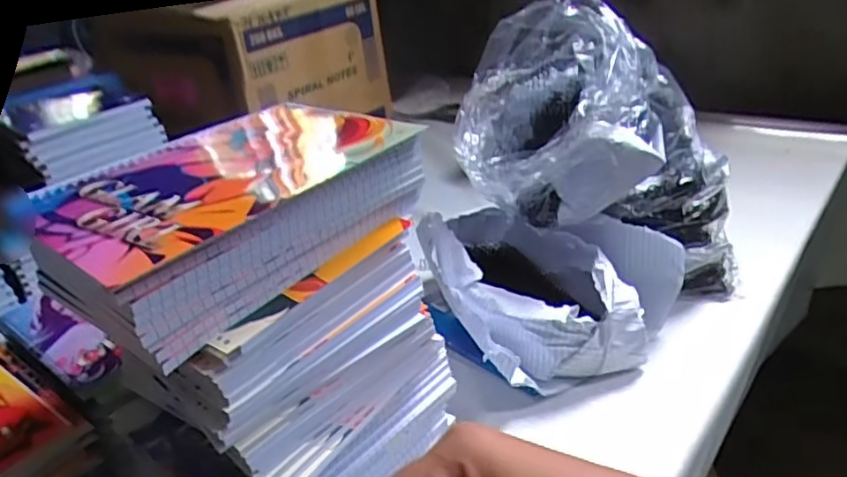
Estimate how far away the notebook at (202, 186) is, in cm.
35.5
